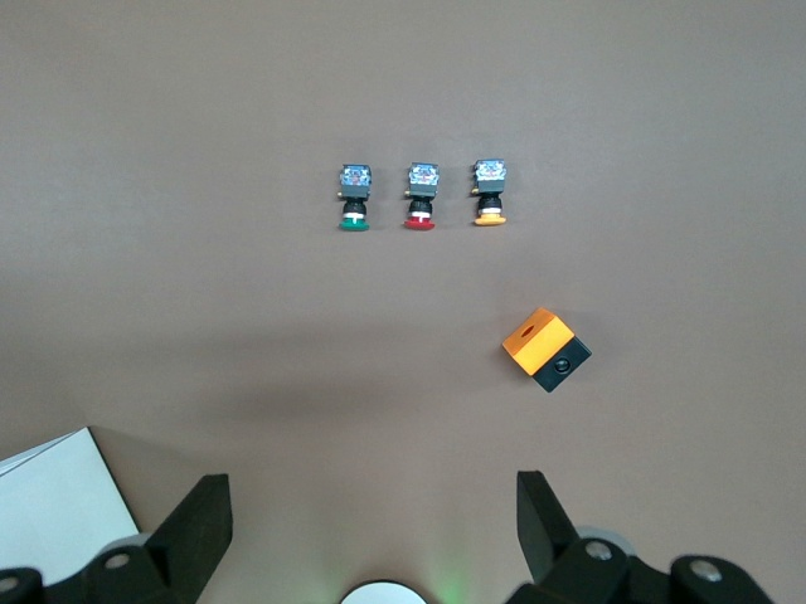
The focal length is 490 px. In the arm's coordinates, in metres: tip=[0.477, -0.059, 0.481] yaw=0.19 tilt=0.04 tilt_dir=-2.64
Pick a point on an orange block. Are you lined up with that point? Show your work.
Orange block: pixel (542, 334)
Going straight down, the gripper lands at: (409, 301)
Error right in the image ≈ 0.158 m
Error up in the image ≈ -0.030 m
Image right, in the arm's axes = (cos(yaw), sin(yaw)) = (cos(0.19), sin(0.19)) = (0.982, 0.189)
Image up, in the arm's axes = (-sin(yaw), cos(yaw)) = (-0.189, 0.982)
Move = error right * image right + error up * image up = 0.158 * (0.982, 0.189) + (-0.030) * (-0.189, 0.982) = (0.161, 0.000) m
Goal = tip + move = (0.477, -0.059) + (0.161, 0.000) = (0.638, -0.059) m
Length of the move = sqrt(0.161^2 + 0.000^2) = 0.161 m
Lined up (within 0.02 m)? 0.161 >= 0.02, so no
